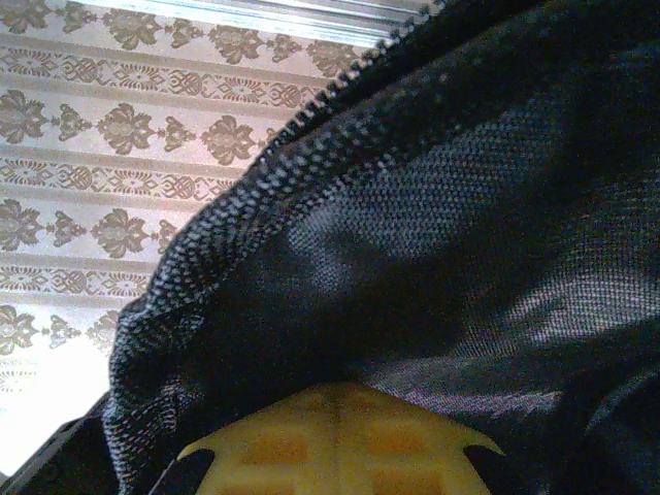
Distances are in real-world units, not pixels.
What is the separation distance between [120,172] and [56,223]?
108 mm

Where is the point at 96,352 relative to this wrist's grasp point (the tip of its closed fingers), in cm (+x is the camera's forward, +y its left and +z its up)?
(46.0, 32.9, -11.0)

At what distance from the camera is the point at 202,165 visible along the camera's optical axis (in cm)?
55.8

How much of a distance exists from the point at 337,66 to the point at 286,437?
0.58 meters

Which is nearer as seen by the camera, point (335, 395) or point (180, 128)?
point (335, 395)

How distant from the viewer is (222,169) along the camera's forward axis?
1.844 ft

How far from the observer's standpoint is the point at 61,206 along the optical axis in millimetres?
534

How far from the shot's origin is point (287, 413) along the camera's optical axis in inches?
2.94

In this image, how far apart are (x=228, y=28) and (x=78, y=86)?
0.21 meters

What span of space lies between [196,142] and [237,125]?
62 millimetres

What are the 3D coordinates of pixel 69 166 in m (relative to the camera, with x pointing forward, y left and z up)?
(0.532, 0.352, 0.108)

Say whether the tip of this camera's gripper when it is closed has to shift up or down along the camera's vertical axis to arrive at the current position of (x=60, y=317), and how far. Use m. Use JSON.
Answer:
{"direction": "down", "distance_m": 0.060}

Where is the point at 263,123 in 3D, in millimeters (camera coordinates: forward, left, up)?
(566, 98, 174)

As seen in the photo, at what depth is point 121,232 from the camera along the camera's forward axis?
0.55 m

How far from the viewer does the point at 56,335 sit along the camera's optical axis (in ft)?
1.78

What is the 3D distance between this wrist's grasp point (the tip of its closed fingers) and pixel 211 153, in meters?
0.52

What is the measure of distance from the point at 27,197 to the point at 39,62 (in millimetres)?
176

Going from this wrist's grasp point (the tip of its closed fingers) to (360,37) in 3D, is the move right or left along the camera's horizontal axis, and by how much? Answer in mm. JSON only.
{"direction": "right", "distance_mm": 37}

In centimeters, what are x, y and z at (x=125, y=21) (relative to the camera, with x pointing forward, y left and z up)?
(52.9, 27.6, 30.0)

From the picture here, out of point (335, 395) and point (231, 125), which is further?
point (231, 125)

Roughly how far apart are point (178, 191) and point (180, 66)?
169 millimetres

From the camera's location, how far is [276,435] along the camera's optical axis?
0.232 ft

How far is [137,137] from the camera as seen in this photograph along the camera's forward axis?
0.54 m

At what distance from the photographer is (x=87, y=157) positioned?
21.05 inches
